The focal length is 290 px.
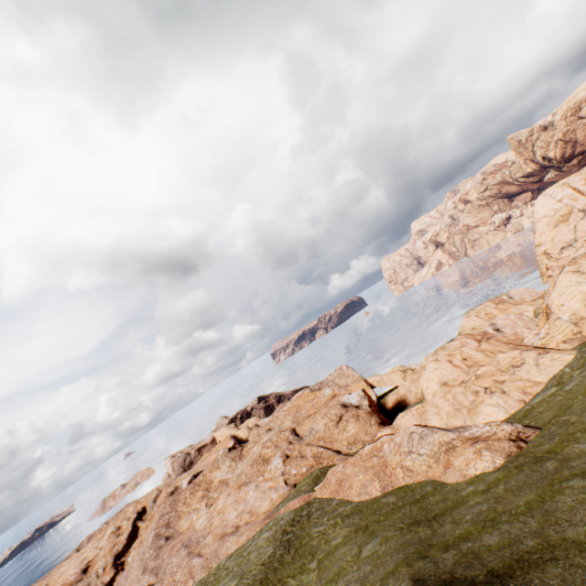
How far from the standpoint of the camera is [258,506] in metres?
32.5

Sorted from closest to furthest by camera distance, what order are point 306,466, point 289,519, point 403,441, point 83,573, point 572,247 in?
point 403,441 → point 289,519 → point 306,466 → point 83,573 → point 572,247

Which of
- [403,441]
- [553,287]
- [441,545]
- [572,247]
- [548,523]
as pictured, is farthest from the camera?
[572,247]

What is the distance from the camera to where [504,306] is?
52.9 meters

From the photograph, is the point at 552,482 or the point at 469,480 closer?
the point at 552,482

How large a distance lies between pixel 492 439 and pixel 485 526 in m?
8.28

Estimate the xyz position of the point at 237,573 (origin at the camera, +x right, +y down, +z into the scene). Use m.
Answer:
(-3.80, 19.25, 20.09)

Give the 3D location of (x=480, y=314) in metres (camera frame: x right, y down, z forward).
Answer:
(34.07, 3.92, 53.31)

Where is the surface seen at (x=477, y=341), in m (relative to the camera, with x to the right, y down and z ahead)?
(21.82, 5.69, 34.66)

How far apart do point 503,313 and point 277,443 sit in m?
43.9

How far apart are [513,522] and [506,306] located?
52.5 m

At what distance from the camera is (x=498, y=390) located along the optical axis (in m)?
23.7

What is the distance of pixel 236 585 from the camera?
59.7 feet

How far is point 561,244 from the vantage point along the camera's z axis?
74.2 metres

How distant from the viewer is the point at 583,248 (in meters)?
61.3

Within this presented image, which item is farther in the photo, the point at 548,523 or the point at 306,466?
the point at 306,466

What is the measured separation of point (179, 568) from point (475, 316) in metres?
55.6

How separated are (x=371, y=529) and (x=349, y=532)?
2136 mm

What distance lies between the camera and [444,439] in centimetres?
1973

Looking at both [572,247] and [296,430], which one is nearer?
[296,430]

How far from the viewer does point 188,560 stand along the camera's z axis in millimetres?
28234

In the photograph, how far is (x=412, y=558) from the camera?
35.9 feet

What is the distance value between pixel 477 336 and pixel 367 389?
35.6 metres
